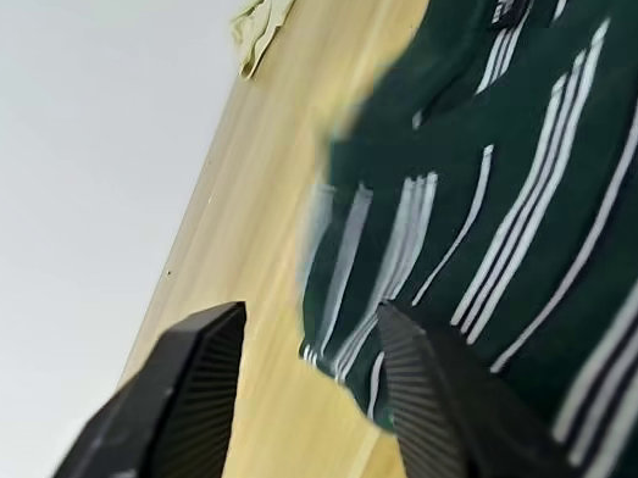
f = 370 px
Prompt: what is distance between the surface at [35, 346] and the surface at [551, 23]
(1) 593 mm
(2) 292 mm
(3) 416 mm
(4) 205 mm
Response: 1

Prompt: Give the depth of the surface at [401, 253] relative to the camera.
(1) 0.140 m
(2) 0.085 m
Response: 1

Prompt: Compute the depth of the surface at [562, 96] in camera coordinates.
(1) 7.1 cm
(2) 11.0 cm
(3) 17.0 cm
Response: 2

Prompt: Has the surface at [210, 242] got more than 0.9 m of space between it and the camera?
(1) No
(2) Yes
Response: 1

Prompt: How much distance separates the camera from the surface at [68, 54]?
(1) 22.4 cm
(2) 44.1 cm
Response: 2

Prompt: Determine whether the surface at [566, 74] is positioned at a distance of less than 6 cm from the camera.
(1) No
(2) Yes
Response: 1

